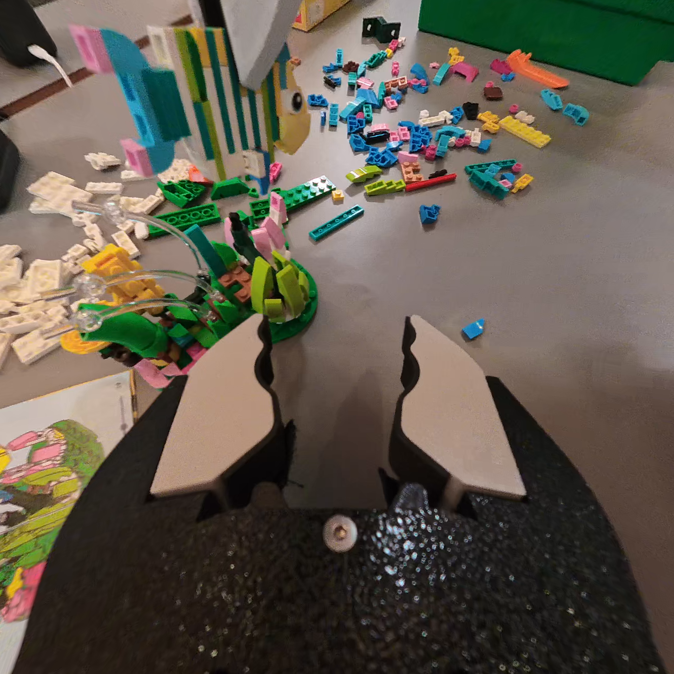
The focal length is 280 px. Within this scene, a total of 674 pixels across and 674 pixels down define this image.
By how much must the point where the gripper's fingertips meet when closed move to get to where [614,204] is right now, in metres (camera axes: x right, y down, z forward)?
(0.230, -0.100, 0.091)

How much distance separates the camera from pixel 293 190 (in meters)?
0.22

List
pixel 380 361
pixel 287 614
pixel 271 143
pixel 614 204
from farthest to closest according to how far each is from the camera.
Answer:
pixel 614 204 > pixel 380 361 > pixel 271 143 > pixel 287 614

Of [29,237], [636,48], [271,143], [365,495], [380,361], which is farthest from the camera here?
[636,48]

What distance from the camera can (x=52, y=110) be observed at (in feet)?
0.85

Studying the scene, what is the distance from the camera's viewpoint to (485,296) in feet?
0.62

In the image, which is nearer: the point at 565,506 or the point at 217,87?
the point at 565,506

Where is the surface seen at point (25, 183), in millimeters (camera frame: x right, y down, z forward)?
(-239, -118, 217)

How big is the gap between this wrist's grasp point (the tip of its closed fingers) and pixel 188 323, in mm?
79

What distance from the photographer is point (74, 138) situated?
243 mm

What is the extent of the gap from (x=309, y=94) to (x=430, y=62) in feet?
0.52

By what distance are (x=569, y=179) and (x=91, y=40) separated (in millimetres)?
324

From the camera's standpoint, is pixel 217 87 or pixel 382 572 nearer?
pixel 382 572

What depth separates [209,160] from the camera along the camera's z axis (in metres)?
0.10

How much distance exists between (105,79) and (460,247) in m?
0.39

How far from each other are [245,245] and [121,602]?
129 millimetres

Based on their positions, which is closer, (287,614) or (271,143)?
(287,614)

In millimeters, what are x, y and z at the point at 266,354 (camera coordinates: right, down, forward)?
(-25, 6, 100)

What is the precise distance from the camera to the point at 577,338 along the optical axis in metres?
0.18

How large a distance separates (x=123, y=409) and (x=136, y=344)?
0.05 metres

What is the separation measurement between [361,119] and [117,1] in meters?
0.40

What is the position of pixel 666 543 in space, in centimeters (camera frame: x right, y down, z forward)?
(15.5, 9.7, 13.3)

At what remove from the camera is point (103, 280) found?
0.313 ft

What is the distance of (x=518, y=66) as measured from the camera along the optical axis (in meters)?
0.32

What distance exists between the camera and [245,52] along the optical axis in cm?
8.7

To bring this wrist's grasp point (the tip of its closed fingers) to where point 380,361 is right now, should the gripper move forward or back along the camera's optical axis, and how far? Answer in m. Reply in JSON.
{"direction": "forward", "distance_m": 0.024}

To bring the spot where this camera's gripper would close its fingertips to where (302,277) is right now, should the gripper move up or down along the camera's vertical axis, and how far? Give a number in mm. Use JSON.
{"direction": "up", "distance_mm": 21}
